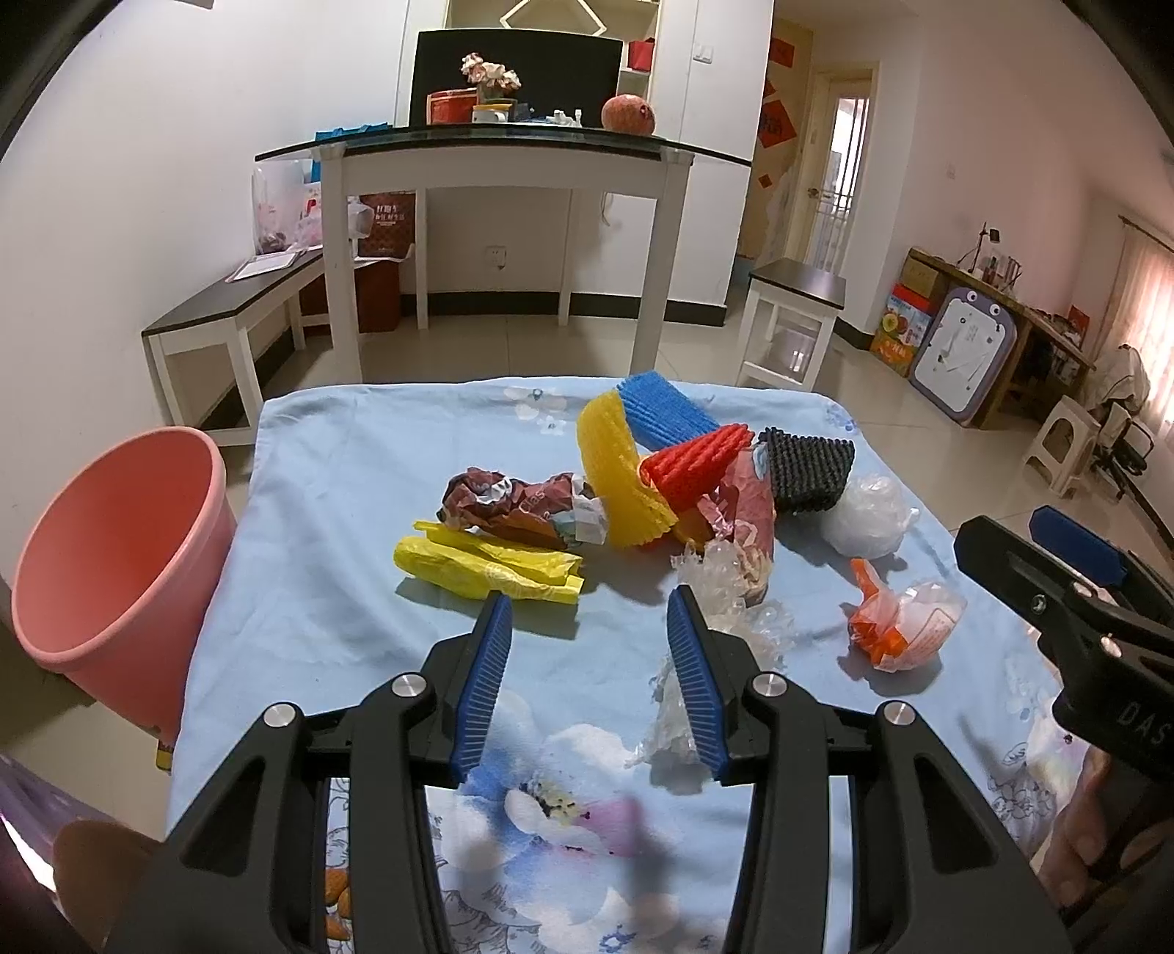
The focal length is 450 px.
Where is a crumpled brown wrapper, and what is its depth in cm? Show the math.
Position in the image: (513, 503)
Edge pixels: (441, 504), (603, 512)
Size in pixels = sqrt((603 - 441)^2 + (512 - 504)^2) = 162 px
True size: about 8.2 cm
Depth = focal length * true size / size in pixels = 450 * 8.2 / 162 = 22.8 cm
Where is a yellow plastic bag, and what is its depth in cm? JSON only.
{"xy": [484, 565], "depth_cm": 21.2}
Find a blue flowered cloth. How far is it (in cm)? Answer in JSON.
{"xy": [330, 514], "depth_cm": 24.3}
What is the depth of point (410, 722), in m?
0.07
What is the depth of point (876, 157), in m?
1.75
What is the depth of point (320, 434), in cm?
30.1
